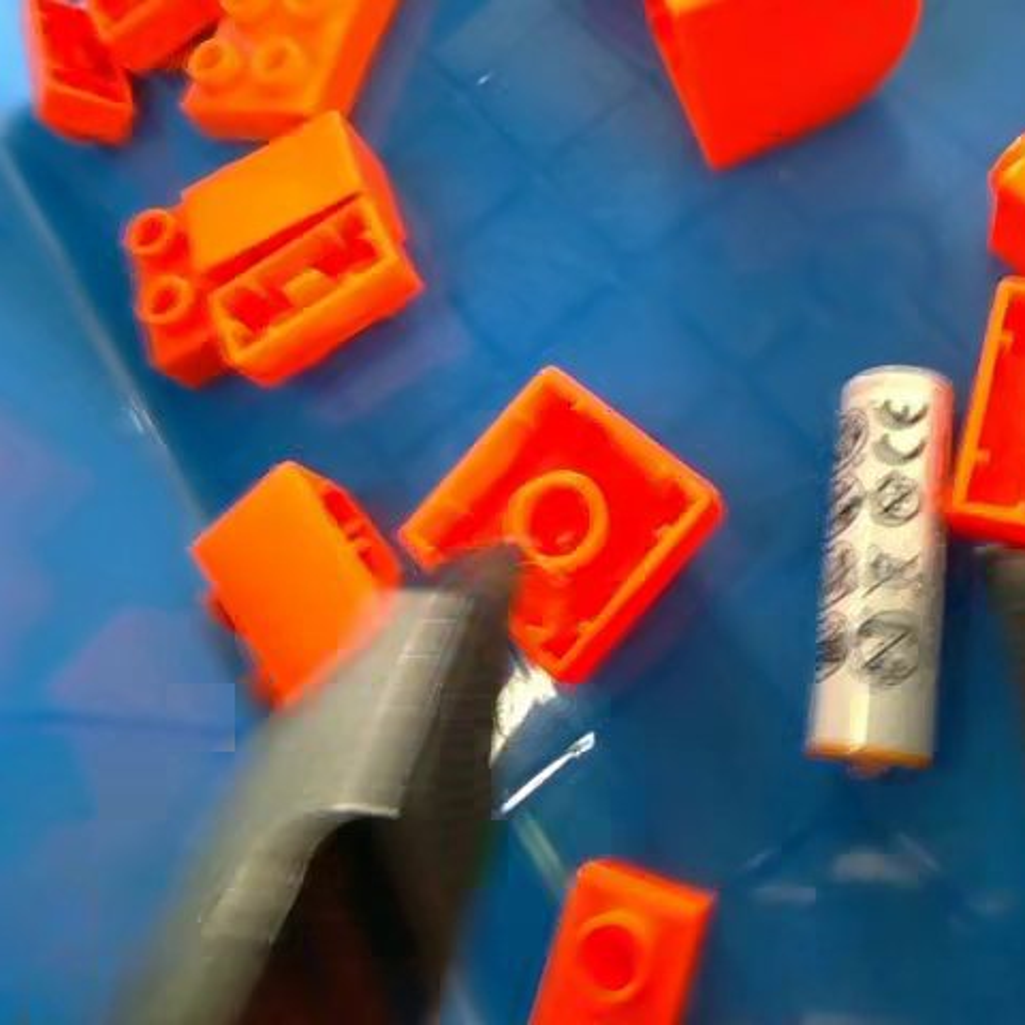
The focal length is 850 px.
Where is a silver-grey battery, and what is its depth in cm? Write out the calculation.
Location: (874, 692)
Edge pixels: (868, 766), (899, 367)
Size in pixels = sqrt((899 - 868)^2 + (766 - 367)^2) = 400 px
Real size ≈ 5.2 cm
Distance = focal length * real size / size in pixels = 850 * 5.2 / 400 = 11.1 cm
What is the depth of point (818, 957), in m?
0.11
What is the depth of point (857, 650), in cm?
10.5
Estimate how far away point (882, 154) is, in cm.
13.8
